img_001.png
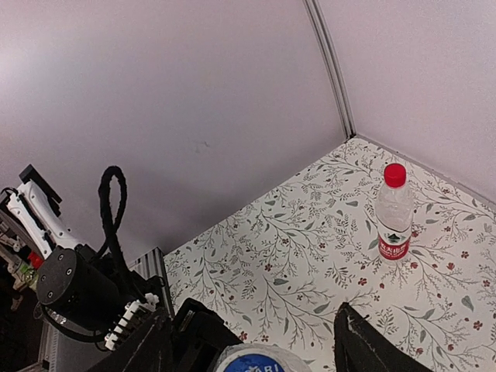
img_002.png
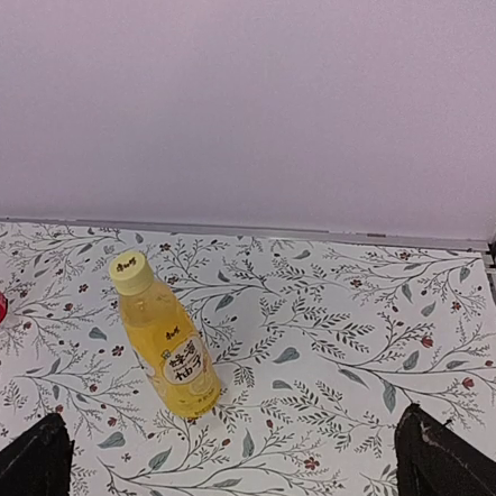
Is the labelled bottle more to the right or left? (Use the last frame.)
Left.

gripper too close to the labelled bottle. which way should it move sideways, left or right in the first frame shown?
Left.

